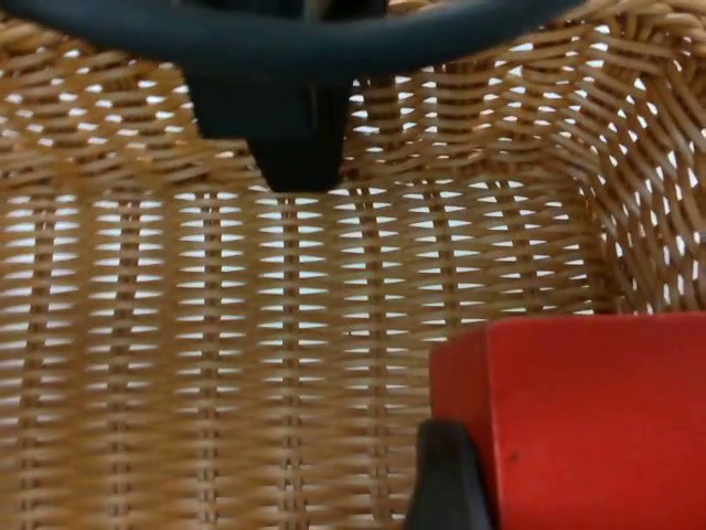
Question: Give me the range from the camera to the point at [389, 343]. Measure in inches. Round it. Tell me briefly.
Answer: About 9 inches.

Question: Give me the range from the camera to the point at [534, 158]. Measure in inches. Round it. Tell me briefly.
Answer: It's about 9 inches away.

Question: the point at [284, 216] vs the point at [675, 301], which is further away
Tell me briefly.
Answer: The farther one is the point at [284, 216].

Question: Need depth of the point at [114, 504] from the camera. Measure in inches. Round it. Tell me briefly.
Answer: The camera is 8 inches from the point at [114, 504].

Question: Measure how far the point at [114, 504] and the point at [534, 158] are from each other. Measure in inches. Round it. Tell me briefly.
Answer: Estimated: 7 inches.

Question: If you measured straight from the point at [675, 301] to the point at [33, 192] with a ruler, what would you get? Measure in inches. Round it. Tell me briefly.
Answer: It's about 8 inches.

